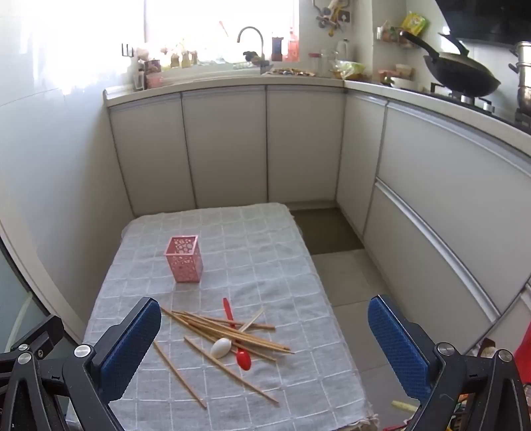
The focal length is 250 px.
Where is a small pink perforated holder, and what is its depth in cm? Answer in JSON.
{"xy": [183, 255], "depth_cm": 54.9}
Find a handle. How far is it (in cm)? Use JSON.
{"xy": [406, 35], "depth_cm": 48.0}
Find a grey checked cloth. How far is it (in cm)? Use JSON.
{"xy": [257, 261], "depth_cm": 66.6}
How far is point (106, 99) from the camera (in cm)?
88.0
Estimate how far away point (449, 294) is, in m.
0.531
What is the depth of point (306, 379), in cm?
39.2
